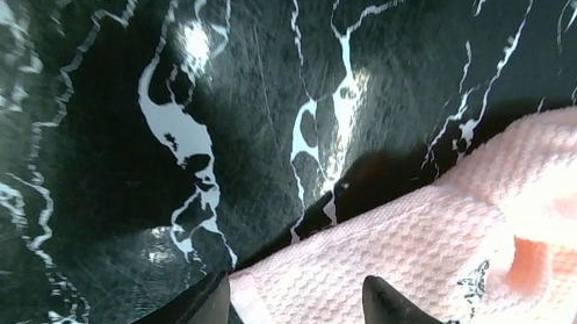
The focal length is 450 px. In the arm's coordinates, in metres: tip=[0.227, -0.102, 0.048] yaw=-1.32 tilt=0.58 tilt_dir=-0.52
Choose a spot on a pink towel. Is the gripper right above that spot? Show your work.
Pink towel: at (535, 245)
Going straight down, the gripper lands at: (255, 237)
Gap right in the image ≈ 0.125 m
Gap up in the image ≈ -0.016 m
Image right, in the arm's axes = (cos(yaw), sin(yaw)) = (cos(-1.32), sin(-1.32)) = (0.248, -0.969)
Image up, in the arm's axes = (-sin(yaw), cos(yaw)) = (0.969, 0.248)
Move = gap right * image right + gap up * image up = 0.125 * (0.248, -0.969) + (-0.016) * (0.969, 0.248) = (0.015, -0.125) m
Goal = tip + move = (0.227, -0.102) + (0.015, -0.125) = (0.242, -0.227) m
Distance to move = sqrt(0.015^2 + (-0.125)^2) = 0.126 m
Lined up (within 0.02 m)? 0.126 >= 0.02, so no
